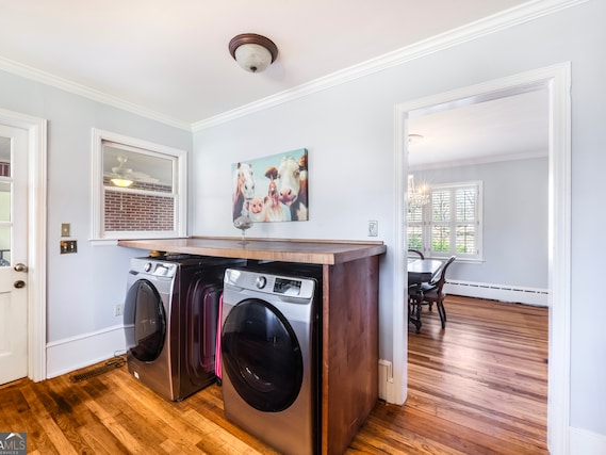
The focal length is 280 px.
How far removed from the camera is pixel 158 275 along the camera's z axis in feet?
6.33

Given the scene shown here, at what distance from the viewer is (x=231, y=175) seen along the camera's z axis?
2.85 m

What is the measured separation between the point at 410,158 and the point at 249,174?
331cm

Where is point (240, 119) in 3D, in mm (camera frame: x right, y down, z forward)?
(-643, -1094, 2800)

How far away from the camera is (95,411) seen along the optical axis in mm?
1770

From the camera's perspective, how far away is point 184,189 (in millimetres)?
3150

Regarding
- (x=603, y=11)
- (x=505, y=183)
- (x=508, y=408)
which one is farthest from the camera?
(x=505, y=183)

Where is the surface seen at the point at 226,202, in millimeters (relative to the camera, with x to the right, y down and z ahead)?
(-819, -260, 2922)

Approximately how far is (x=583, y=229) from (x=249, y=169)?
7.83 ft

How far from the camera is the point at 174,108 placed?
2.75 m

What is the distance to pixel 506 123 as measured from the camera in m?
3.22

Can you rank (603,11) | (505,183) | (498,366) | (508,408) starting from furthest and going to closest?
(505,183) → (498,366) → (508,408) → (603,11)

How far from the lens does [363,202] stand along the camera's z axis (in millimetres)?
2054

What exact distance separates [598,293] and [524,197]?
396 centimetres

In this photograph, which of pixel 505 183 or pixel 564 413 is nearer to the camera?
pixel 564 413

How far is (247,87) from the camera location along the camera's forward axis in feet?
7.69

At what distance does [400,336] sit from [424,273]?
1.41 m

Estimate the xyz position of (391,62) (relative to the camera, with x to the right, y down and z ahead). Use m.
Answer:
(0.61, -1.14, 1.92)

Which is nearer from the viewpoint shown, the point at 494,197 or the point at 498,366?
the point at 498,366

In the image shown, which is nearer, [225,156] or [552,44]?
[552,44]

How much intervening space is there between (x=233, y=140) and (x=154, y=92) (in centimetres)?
79

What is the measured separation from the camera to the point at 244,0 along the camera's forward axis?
1440mm

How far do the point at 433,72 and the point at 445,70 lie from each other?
0.22 ft
